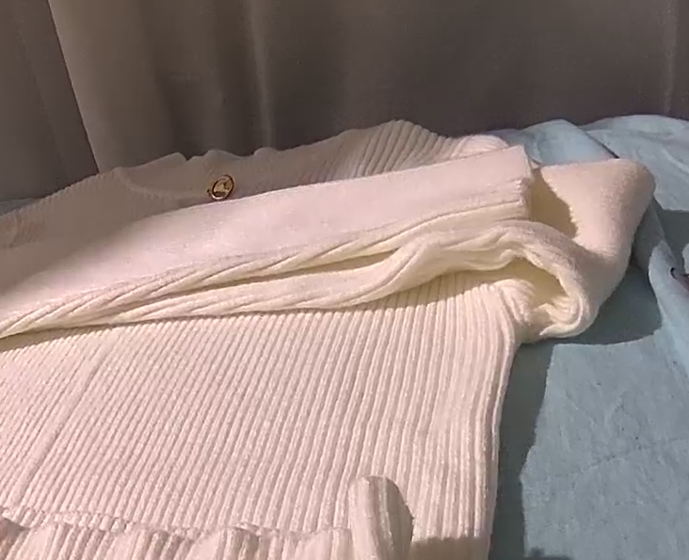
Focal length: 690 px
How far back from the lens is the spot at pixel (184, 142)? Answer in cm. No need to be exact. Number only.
58
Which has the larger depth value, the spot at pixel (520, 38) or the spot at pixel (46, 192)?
spot at pixel (46, 192)
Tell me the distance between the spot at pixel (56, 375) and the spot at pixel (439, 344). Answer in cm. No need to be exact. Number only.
16
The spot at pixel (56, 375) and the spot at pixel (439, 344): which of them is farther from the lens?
spot at pixel (56, 375)
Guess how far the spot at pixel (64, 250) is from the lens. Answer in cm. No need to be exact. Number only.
37
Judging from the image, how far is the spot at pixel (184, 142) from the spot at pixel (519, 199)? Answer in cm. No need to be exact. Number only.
38
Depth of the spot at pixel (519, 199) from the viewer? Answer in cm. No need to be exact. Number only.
27
